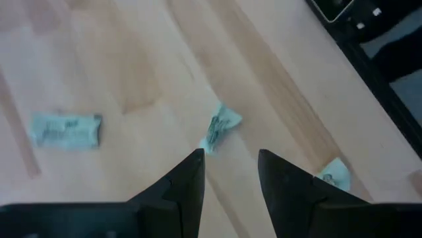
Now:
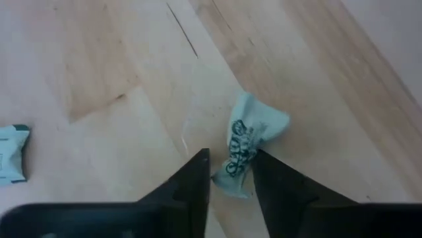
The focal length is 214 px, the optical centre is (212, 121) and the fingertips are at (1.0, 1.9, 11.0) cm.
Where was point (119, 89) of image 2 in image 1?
[151, 97]
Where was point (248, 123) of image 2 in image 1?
[220, 118]
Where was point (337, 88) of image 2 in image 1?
[269, 101]
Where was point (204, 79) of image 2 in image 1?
[198, 94]
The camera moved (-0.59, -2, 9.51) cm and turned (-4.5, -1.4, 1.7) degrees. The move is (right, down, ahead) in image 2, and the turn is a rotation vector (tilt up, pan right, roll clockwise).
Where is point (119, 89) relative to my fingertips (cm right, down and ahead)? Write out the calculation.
In image 1: (151, 97)
Lens distortion: small
With the camera's turn undone = (151, 97) rotated by (4.5, 1.4, -1.7) degrees = (155, 82)
Disparity in x = 155 - 119 = 36 px
Pixels from centre = 155 - 212 = -57 px
Depth = (focal length · move right - pixels from centre · move ahead) / disparity = (214 · (-0.59) - (-57) · 9.51) / 36 = (-126.26 - (-542.07)) / 36 = 415.81 / 36 = 11.6 cm
Right of the camera = (x - centre x) · depth / focal length = (119 - 212) · 11.6 / 214 = -5.0 cm
Down from the camera = (y - centre y) · depth / focal length = (89 - 121) · 11.6 / 214 = -1.7 cm
From the fingertips = (right, down, depth) - fingertips = (-5.0, -1.7, 11.6) - (1.0, 1.9, 11.0) = (-6.0, -3.6, 0.6) cm
Between the fingers? no
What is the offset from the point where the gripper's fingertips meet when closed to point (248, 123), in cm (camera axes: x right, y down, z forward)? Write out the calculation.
In image 1: (220, 118)
Lens distortion: small
With the camera's turn undone = (220, 118) rotated by (4.5, 1.4, -1.7) degrees = (225, 101)
Disparity in x = 225 - 248 = -23 px
Pixels from centre = 225 - 212 = 13 px
Depth = (focal length · move right - pixels from centre · move ahead) / disparity = (214 · (-0.59) - 13 · 9.51) / (-23) = (-126.26 - 123.63) / (-23) = -249.89 / (-23) = 10.9 cm
Right of the camera = (x - centre x) · depth / focal length = (248 - 212) · 10.9 / 214 = 1.8 cm
Down from the camera = (y - centre y) · depth / focal length = (123 - 121) · 10.9 / 214 = 0.1 cm
From the fingertips = (right, down, depth) - fingertips = (1.8, 0.1, 10.9) - (1.0, 1.9, 11.0) = (0.8, -1.8, -0.1) cm
Between the fingers? maybe
